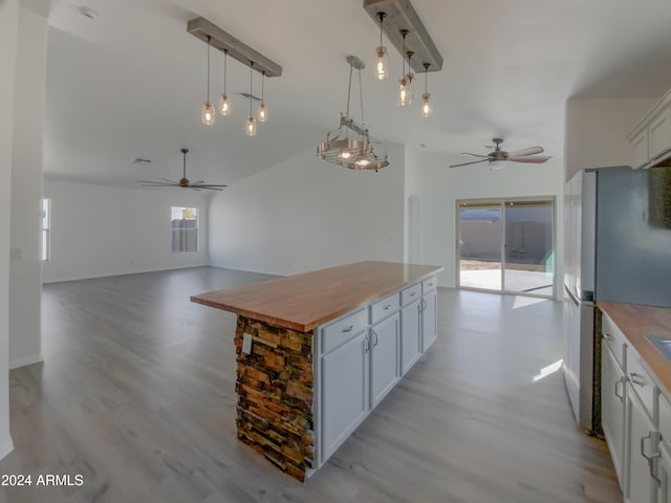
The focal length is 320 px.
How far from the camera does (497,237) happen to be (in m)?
6.71

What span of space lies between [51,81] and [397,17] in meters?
4.18

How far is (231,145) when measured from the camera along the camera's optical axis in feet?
22.0

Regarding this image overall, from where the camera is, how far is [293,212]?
8586mm

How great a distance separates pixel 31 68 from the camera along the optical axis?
2.96 meters

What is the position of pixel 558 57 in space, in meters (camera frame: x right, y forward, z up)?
(1.59, 2.29, 1.38)

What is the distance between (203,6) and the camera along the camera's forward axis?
7.82ft

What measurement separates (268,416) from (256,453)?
282mm

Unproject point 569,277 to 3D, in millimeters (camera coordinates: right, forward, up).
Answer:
(1828, 2510, -200)

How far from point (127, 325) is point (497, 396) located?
14.9 ft

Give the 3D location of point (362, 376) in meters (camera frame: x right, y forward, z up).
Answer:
(0.17, 2.10, -0.82)

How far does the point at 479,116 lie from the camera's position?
3.87 metres

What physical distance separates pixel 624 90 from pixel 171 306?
6.28m

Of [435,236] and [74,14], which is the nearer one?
[74,14]

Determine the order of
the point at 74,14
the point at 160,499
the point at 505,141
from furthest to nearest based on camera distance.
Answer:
the point at 505,141
the point at 74,14
the point at 160,499

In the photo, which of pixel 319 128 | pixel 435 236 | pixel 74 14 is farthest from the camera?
pixel 435 236

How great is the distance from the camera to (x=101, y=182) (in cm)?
818

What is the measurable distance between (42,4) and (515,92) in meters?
4.17

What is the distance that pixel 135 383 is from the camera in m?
2.79

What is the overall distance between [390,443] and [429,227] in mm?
5856

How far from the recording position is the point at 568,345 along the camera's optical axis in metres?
2.55

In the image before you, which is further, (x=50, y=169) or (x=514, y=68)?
(x=50, y=169)

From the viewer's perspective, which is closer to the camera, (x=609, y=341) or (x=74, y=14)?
(x=609, y=341)
